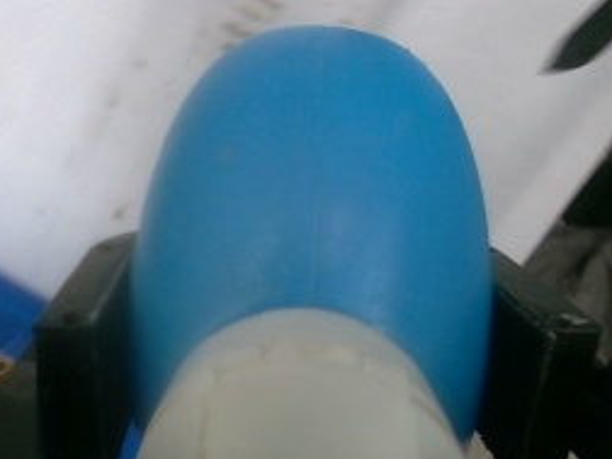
Along the camera's viewing axis, the spot at (x=15, y=285) is 35.8 cm out.
Along the camera's viewing axis, the spot at (x=428, y=380) is 7.7 cm out.
The spot at (x=520, y=312) has a depth from the camera of 8.4 cm.
In this photo, of the spot at (x=576, y=265) and the spot at (x=117, y=421), the more distant one is the spot at (x=576, y=265).
The image puts the spot at (x=406, y=314) at a depth of 7.6 cm.
Straight-line distance, the spot at (x=520, y=312) to the spot at (x=15, y=285): 36.7 cm.
The Euclidean distance from the spot at (x=406, y=314) to the spot at (x=341, y=253) measures 1.3 cm.
In camera coordinates, the spot at (x=341, y=253) has a depth of 7.5 cm.
